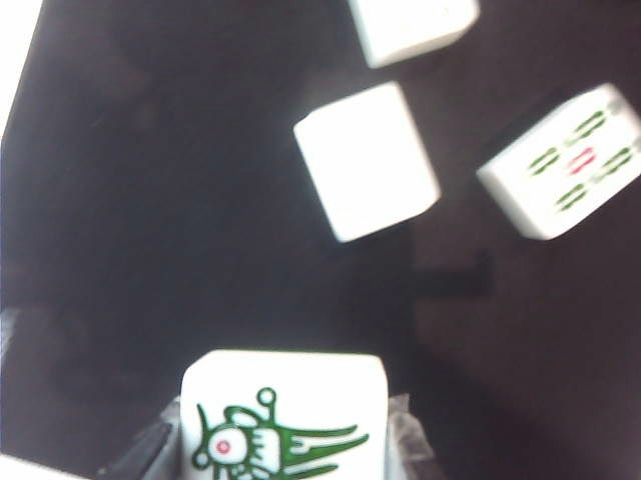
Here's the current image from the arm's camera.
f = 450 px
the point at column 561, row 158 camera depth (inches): 6.1
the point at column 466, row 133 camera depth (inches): 6.8
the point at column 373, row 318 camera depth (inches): 7.0
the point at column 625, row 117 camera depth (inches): 6.1
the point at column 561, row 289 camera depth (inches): 7.1
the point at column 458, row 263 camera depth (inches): 7.0
